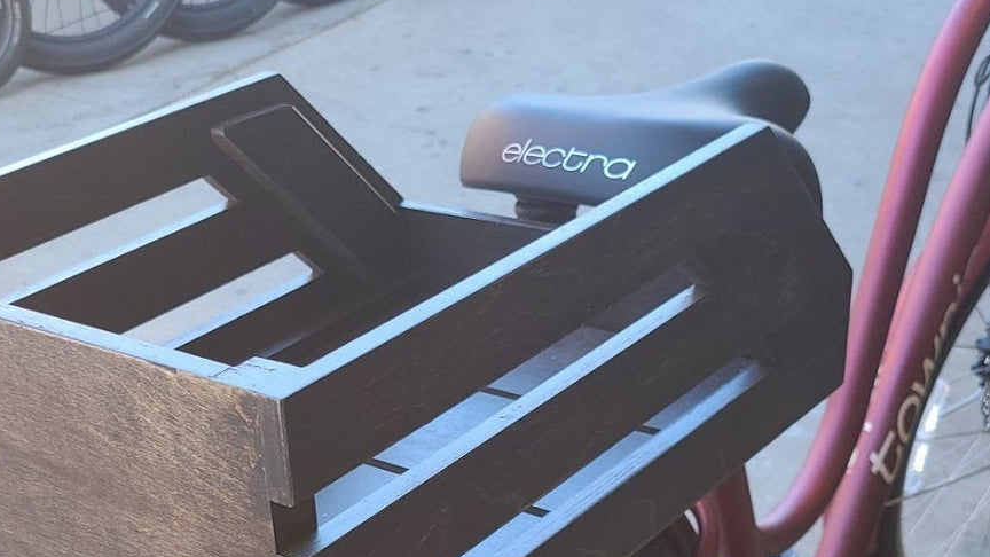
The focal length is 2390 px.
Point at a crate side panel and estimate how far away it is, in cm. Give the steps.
Position in the image: (560, 296)
Edge pixels: (273, 489), (794, 177)
Apparent size = √((794 − 273)² + (489 − 177)²) = 607 px
True size ≈ 29.2 cm
Depth = focal length × true size ÷ apparent size = 2390 × 29.2 ÷ 607 = 115.0 cm
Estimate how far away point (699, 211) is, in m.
1.206
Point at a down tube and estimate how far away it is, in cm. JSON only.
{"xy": [898, 233], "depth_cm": 164.6}
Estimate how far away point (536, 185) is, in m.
1.449
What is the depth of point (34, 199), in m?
1.254
